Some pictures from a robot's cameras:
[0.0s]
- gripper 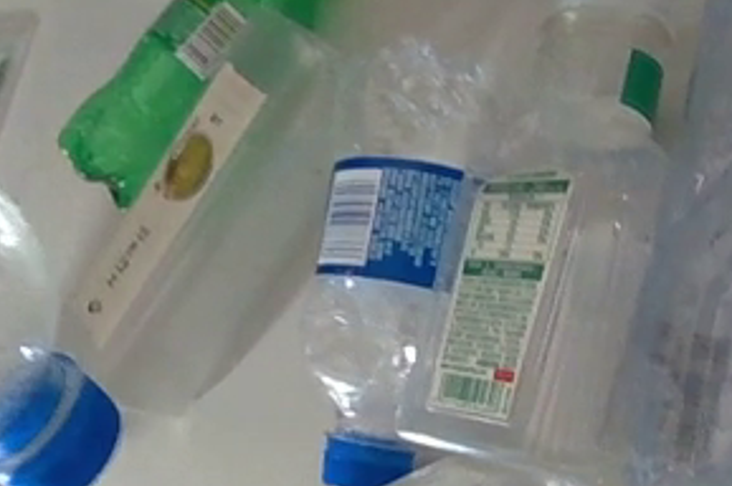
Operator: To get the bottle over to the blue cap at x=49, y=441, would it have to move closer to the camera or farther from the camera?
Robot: closer
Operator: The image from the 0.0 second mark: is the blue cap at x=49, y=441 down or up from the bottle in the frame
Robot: down
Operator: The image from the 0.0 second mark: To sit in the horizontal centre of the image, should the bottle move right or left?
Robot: right
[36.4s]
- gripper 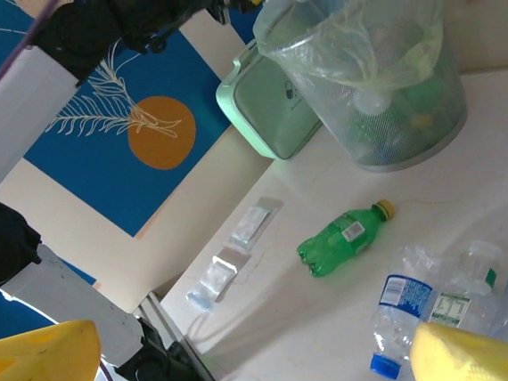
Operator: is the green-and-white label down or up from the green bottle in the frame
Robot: down
